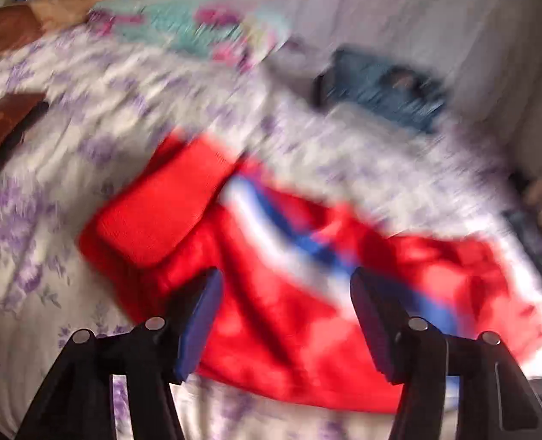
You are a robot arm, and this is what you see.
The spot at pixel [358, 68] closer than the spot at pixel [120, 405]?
No

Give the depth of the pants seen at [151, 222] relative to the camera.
About 12.4 centimetres

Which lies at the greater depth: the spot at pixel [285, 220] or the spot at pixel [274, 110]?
The spot at pixel [274, 110]

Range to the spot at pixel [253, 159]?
About 29.0 centimetres

